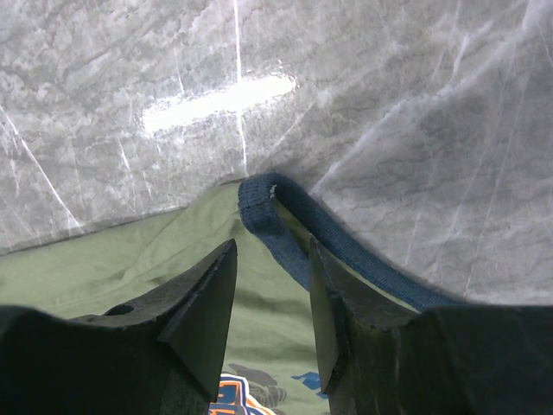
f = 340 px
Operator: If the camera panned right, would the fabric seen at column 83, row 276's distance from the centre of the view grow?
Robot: yes
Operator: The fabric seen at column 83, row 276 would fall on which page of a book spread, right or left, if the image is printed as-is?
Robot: left
